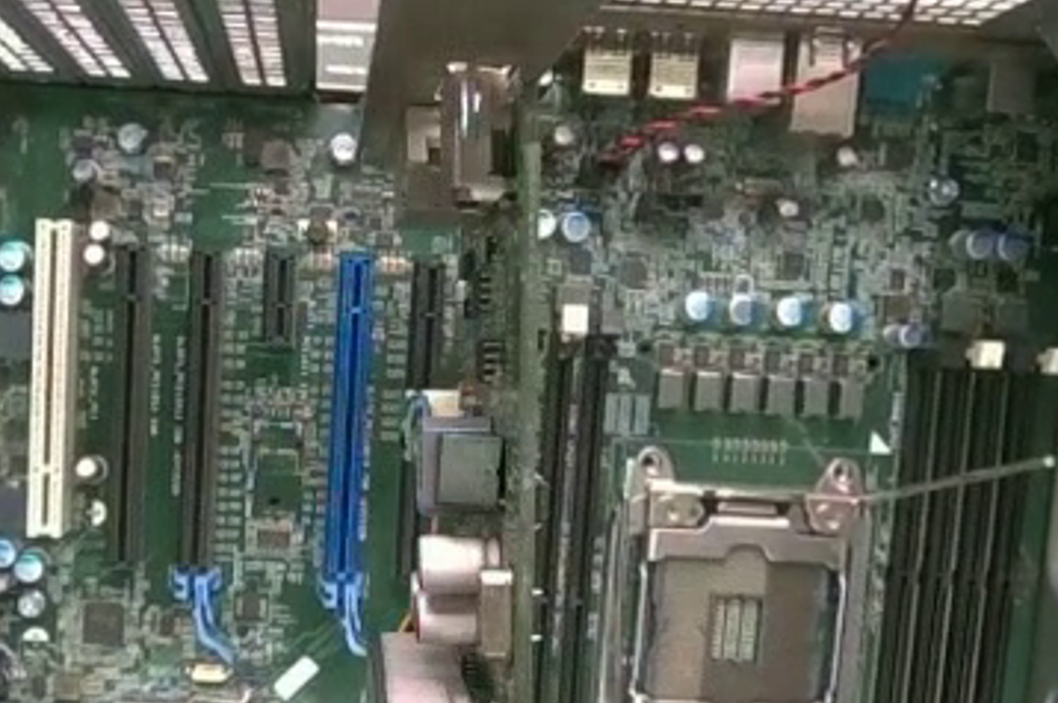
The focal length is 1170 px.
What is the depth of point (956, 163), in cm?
32.8
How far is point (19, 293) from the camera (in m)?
0.317
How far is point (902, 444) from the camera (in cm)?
33.3
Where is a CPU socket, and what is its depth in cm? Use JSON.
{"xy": [734, 583], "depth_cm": 33.5}
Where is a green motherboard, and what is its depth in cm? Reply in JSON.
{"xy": [749, 287], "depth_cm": 32.9}
